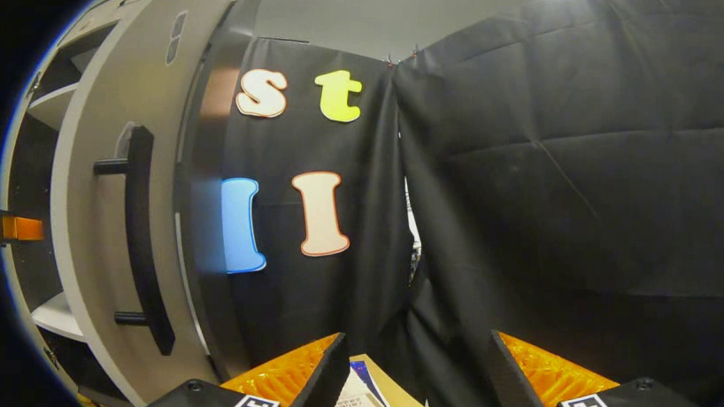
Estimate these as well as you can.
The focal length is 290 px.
viewer distance to the spot at pixel column 296, row 49 (centimetres): 100.9
point-to-point distance the spot at pixel column 250, row 127–the spot at pixel column 402, row 205 (centimetres): 64.6
the spot at pixel column 419, row 33 camera depth (centimetres): 118.2
spatial distance the spot at pixel column 418, row 226 to the spot at pixel column 296, row 49 (centimetres): 97.3
sensor-to-spot at pixel column 418, row 226 distance (centimetres): 100.4
the spot at pixel column 402, row 205 vs the spot at pixel column 477, row 149 depth delta (centimetres): 31.8
range the spot at pixel column 477, row 149 to the spot at pixel column 303, row 98 (centimetres): 68.4
the spot at pixel column 303, row 98 distance to camera (centimetres): 101.0
